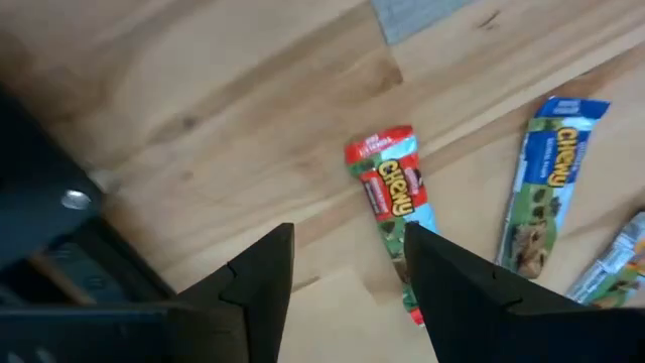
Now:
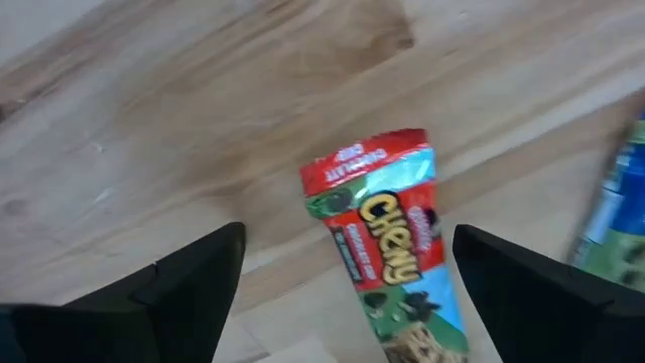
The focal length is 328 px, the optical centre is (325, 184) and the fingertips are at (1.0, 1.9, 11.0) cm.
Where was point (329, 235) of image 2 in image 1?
[361, 187]
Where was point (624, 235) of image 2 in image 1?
[531, 185]
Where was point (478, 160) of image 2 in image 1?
[443, 144]
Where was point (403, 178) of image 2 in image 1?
[401, 152]
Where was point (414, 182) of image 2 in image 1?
[407, 153]
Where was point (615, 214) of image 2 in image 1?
[524, 173]
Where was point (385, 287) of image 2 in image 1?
[393, 218]
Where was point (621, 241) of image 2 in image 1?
[530, 189]
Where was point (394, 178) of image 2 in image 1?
[396, 152]
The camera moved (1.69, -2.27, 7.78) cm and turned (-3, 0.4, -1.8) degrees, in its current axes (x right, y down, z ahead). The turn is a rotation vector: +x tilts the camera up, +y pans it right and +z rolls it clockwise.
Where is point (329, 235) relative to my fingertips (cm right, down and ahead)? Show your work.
In image 1: (361, 187)
Lens distortion: small
Without the rotation = (361, 187) rotated by (3, -0.4, 1.8) degrees = (359, 171)
Disparity in y = 171 - 235 = -64 px
Pixels from centre = 171 - 184 = -13 px
Depth = (focal length * move down - pixels from centre * move ahead) / disparity = (328 * (-2.27) - (-13) * 7.78) / (-64) = (-744.56 - (-101.14)) / (-64) = -643.42 / (-64) = 10.1 cm
Right of the camera = (x - centre x) * depth / focal length = (329 - 325) * 10.1 / 328 = 0.1 cm
Down from the camera = (y - centre y) * depth / focal length = (235 - 184) * 10.1 / 328 = 1.6 cm
From the fingertips = (right, down, depth) - fingertips = (0.1, 1.6, 10.1) - (1.0, 1.9, 11.0) = (-0.9, -0.3, -0.9) cm
Between the fingers? yes
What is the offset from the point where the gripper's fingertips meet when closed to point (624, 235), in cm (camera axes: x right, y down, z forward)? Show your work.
In image 1: (531, 185)
Lens distortion: small
Without the rotation = (531, 185) rotated by (3, -0.4, 1.8) degrees = (528, 174)
Disparity in x = 528 - 624 = -96 px
Pixels from centre = 528 - 325 = 203 px
Depth = (focal length * move right - pixels from centre * move ahead) / disparity = (328 * 1.69 - 203 * 7.78) / (-96) = (554.32 - 1579.34) / (-96) = -1025.02 / (-96) = 10.7 cm
Right of the camera ~ 9.9 cm
Down from the camera ~ 1.7 cm
From the fingertips = (right, down, depth) - fingertips = (9.9, 1.7, 10.7) - (1.0, 1.9, 11.0) = (8.9, -0.2, -0.3) cm
Between the fingers? no
